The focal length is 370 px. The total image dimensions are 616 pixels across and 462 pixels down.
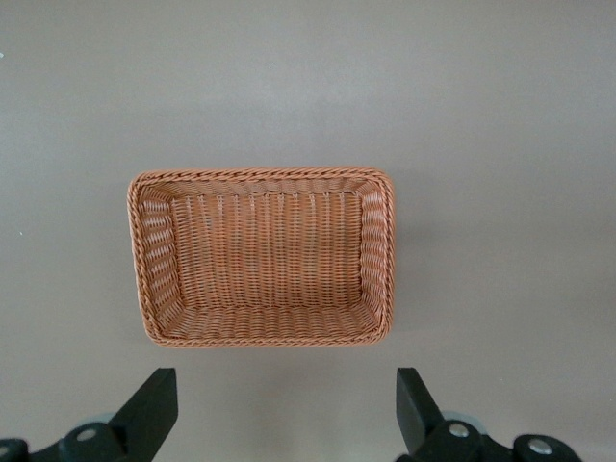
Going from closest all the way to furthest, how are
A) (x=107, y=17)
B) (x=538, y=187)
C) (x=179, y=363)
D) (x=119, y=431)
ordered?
(x=119, y=431), (x=107, y=17), (x=538, y=187), (x=179, y=363)

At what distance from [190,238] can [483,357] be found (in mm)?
491

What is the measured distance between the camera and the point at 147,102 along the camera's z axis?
0.508 m

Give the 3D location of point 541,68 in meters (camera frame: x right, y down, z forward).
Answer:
(0.315, -0.228, 0.505)

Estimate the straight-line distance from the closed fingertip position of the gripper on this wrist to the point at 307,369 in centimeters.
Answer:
44.9

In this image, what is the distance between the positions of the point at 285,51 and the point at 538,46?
342 mm

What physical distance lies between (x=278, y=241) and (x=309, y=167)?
127 millimetres

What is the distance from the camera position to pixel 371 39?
0.496 m

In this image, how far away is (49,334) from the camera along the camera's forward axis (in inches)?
22.47

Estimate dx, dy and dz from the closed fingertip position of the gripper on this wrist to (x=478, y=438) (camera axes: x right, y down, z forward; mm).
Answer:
(56, -7, -64)

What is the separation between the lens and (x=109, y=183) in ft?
1.735

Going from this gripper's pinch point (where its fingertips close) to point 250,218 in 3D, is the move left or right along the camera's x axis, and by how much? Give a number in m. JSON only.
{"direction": "left", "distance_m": 0.077}

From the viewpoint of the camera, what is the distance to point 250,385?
1.944ft

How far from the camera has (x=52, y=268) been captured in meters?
0.550

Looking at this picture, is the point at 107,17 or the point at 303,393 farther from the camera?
the point at 303,393

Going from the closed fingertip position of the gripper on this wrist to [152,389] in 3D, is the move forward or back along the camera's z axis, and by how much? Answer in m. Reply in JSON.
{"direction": "back", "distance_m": 0.033}

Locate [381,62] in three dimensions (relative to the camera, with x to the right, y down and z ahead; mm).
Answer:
(95, -234, 502)

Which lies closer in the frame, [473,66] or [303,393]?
[473,66]

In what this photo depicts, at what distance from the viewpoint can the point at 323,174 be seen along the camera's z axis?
1.574 feet

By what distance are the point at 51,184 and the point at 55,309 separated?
7.48 inches

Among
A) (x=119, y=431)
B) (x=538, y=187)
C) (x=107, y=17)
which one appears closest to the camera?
(x=119, y=431)

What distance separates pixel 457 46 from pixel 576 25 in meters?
0.158

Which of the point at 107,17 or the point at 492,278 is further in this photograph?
the point at 492,278

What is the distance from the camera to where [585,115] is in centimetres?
51.8

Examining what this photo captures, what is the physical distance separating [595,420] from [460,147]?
0.508 meters

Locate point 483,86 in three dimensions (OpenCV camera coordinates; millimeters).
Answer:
(237, -205, 509)

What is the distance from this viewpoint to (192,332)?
1.736 feet
